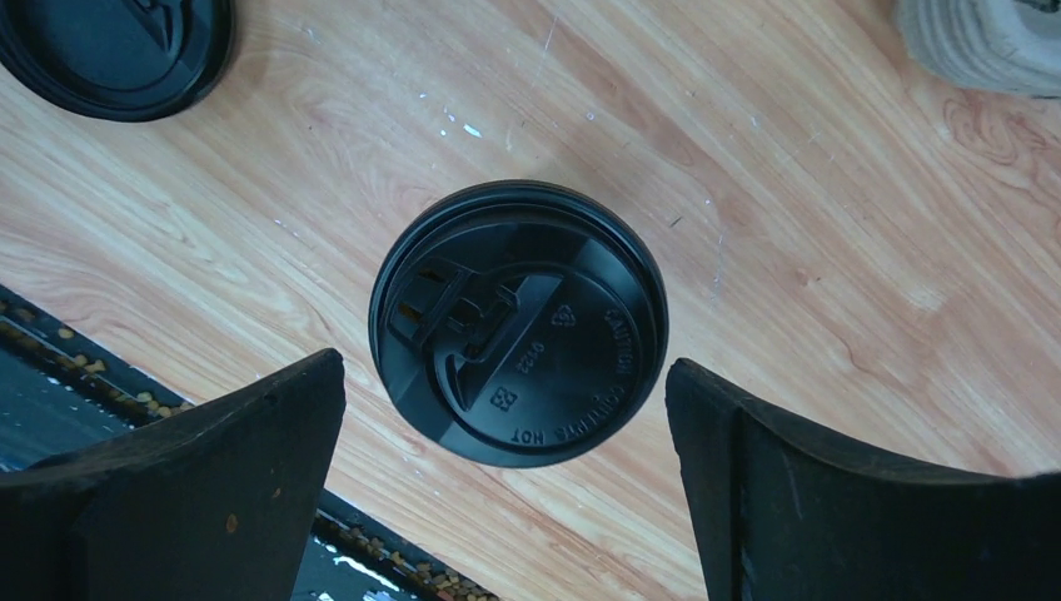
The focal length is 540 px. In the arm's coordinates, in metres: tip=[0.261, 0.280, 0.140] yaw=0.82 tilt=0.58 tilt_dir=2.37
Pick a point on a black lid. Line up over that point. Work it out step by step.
Black lid: at (517, 313)
Going straight down, the gripper lands at: (504, 357)
Offset right in the image ≈ 0.003 m
Offset up in the image ≈ 0.014 m
Image right, in the arm's axes = (cos(yaw), sin(yaw)) = (cos(0.82), sin(0.82)) = (0.682, 0.731)
Image up, in the arm's axes = (-sin(yaw), cos(yaw)) = (-0.731, 0.682)
Move = offset right × image right + offset up × image up = 0.003 × (0.682, 0.731) + 0.014 × (-0.731, 0.682) = (-0.008, 0.012) m
New position = tip + move = (0.261, 0.280) + (-0.008, 0.012) = (0.253, 0.292) m
Length of the move = √((-0.008)² + 0.012²) = 0.014 m
Lined up already (within 0.02 m)? 0.014 < 0.02, so yes
